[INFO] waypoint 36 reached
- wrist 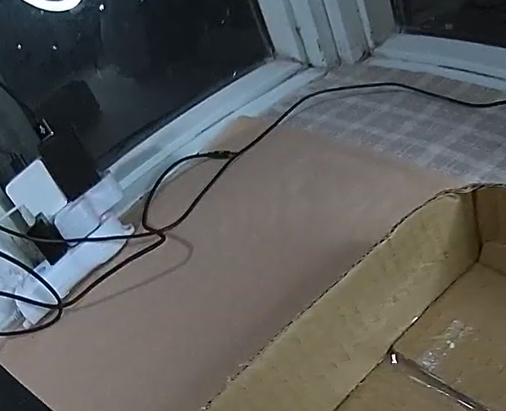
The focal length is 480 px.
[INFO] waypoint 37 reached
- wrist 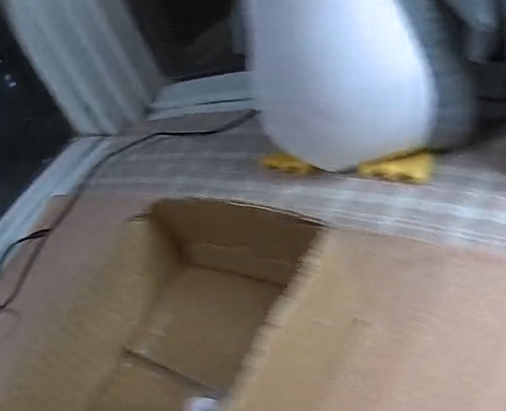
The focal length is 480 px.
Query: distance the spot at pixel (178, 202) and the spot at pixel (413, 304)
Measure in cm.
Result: A straight line from the spot at pixel (178, 202) to the spot at pixel (413, 304) would be 16.4 centimetres long.
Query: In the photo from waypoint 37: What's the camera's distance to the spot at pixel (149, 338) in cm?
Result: The distance from the camera to the spot at pixel (149, 338) comes out to 31.9 centimetres.
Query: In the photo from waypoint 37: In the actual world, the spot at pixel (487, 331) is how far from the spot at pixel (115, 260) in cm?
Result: The distance from the spot at pixel (487, 331) to the spot at pixel (115, 260) is 24.3 centimetres.
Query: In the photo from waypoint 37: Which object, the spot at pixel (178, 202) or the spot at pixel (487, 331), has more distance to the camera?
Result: Of the pair the spot at pixel (178, 202) and the spot at pixel (487, 331), the one farther out is the spot at pixel (178, 202).
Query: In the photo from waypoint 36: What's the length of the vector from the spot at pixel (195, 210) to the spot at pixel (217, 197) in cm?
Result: The segment joining the spot at pixel (195, 210) and the spot at pixel (217, 197) has a length of 2.2 centimetres.
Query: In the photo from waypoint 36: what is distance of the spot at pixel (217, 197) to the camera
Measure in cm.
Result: The spot at pixel (217, 197) lies at roughly 44.8 centimetres from the camera.
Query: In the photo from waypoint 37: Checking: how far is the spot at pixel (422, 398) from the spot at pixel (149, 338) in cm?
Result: The distance separating the spot at pixel (422, 398) and the spot at pixel (149, 338) is roughly 19.0 centimetres.
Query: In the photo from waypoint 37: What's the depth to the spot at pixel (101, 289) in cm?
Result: Relative to the camera, the spot at pixel (101, 289) sits at a depth of 32.0 centimetres.
